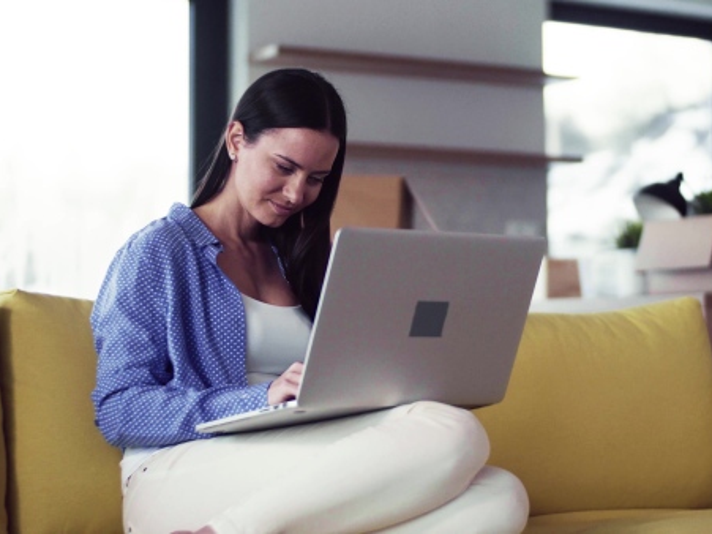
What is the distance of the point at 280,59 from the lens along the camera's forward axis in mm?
4345

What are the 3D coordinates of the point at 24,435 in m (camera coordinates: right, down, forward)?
(-0.49, 0.25, 1.86)

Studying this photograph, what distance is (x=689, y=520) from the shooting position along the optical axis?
1854mm

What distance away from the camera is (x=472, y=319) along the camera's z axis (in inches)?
64.6

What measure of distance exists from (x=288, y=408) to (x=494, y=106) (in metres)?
3.48

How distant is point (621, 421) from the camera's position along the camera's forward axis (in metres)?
2.17

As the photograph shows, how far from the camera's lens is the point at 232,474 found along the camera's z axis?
1640 millimetres

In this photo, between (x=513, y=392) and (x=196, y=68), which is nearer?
(x=513, y=392)

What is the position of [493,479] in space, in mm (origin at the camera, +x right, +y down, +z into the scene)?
(178, 276, 1636)

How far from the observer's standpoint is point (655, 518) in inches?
76.3

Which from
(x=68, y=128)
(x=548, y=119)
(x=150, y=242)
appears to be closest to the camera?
(x=150, y=242)

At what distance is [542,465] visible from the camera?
6.95 ft

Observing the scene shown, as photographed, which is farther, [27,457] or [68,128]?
[68,128]

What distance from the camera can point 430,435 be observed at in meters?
1.57

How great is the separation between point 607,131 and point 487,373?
367 cm

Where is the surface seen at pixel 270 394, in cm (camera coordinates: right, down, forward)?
(-11, 17, 165)

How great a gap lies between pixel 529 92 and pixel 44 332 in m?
3.30

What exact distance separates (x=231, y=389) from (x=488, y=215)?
3187mm

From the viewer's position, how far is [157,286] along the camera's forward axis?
5.93 feet

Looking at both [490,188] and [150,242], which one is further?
[490,188]

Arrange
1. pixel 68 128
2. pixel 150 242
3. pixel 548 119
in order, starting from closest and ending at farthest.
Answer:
pixel 150 242
pixel 68 128
pixel 548 119

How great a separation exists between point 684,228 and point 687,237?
0.12 feet

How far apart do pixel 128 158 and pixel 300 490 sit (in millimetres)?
2964
